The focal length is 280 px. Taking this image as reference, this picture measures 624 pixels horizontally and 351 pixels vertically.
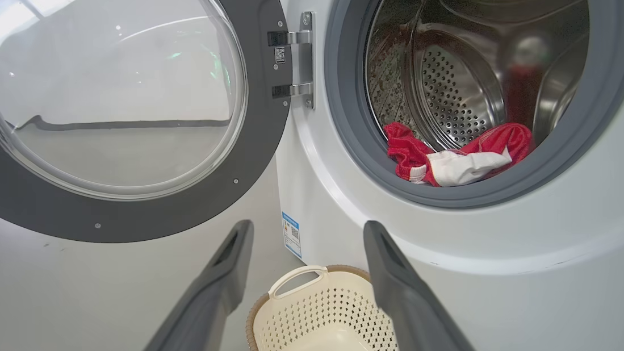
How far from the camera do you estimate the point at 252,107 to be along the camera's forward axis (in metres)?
0.422

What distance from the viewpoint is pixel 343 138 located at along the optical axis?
45.2 centimetres

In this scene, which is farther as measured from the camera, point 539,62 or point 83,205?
point 539,62

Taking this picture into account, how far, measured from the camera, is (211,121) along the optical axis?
0.403 m

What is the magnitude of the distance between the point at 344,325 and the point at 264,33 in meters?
0.516

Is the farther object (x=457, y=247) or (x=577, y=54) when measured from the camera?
(x=577, y=54)

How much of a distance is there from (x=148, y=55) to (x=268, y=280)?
1.664ft

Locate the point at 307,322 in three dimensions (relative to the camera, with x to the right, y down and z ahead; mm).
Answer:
(-9, 264, 490)

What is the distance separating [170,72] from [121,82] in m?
0.059

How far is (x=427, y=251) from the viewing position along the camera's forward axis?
389 mm

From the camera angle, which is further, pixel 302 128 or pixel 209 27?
pixel 302 128

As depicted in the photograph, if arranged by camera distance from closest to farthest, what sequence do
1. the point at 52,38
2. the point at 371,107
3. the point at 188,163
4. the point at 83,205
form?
the point at 52,38
the point at 83,205
the point at 188,163
the point at 371,107

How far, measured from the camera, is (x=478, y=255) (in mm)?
337

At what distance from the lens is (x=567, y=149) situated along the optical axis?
245 millimetres

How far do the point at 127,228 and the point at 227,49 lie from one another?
292mm

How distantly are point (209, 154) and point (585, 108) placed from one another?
42.7 centimetres

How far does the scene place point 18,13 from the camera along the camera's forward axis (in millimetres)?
251

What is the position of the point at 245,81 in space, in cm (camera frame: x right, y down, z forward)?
(-9.6, -13.5, 39.7)

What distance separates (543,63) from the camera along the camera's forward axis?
0.499m

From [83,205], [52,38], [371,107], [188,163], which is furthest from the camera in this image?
[371,107]

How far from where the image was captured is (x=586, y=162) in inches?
9.47

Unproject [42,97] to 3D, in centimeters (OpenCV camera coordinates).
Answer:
(-30.0, -8.7, 28.4)

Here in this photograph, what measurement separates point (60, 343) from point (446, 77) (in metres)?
0.939
